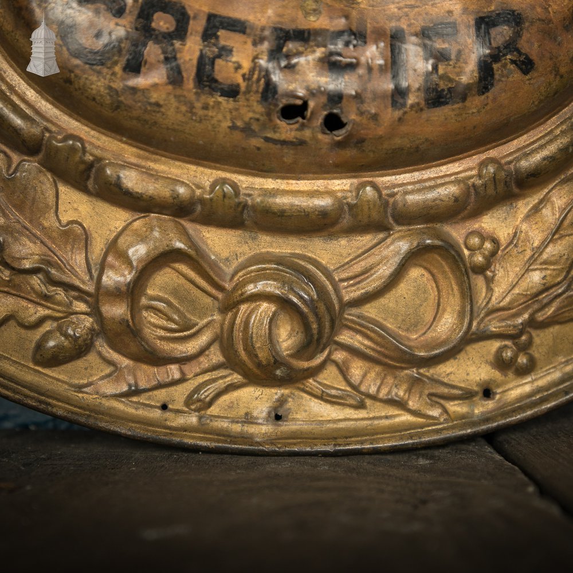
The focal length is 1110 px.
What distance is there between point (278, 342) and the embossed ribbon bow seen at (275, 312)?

7 millimeters

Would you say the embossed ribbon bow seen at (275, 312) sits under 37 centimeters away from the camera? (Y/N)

Y

